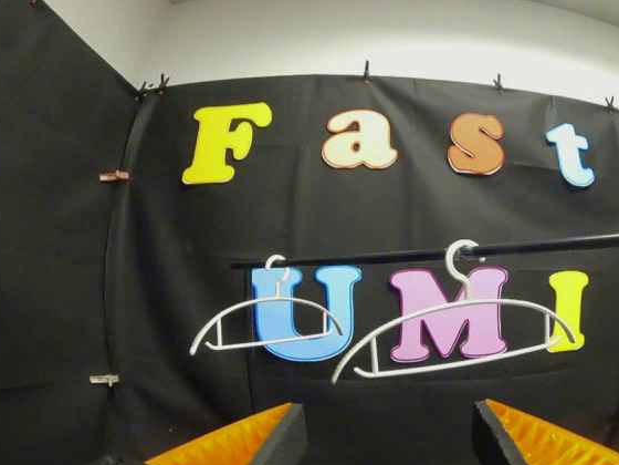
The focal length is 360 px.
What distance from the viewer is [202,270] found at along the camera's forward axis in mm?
1052

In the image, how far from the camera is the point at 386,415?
0.860 metres

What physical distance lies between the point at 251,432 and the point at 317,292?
0.865 meters

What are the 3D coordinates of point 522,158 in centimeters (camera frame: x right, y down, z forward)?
(73.2, -30.6, 105.1)

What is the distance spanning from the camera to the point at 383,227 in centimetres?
104.7

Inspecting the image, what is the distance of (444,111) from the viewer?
115.7 cm

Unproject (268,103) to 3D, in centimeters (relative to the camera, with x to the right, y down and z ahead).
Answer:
(-17.3, -53.6, 122.9)

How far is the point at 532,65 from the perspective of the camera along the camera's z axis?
1375 mm

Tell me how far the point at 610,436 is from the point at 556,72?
6.499 feet

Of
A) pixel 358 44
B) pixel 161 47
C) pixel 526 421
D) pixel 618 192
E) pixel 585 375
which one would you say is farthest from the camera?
pixel 161 47

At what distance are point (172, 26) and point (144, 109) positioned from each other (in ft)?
4.597

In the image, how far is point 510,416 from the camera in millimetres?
121

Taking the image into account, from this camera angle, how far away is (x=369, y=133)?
114.7 cm

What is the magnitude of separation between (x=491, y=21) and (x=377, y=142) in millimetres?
1395

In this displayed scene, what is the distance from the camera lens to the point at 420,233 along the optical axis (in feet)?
3.366

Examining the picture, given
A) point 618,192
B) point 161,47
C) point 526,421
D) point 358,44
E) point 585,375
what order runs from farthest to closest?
point 161,47 > point 358,44 > point 618,192 > point 585,375 > point 526,421

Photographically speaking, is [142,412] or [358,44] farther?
[358,44]

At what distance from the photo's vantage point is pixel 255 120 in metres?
1.196

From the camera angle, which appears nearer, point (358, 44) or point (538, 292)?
point (538, 292)

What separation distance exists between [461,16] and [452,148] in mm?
1290

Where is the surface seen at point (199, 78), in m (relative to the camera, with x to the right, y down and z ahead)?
(-0.511, -0.745, 1.351)

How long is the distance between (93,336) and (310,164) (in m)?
0.929

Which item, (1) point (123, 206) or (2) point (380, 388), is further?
(1) point (123, 206)
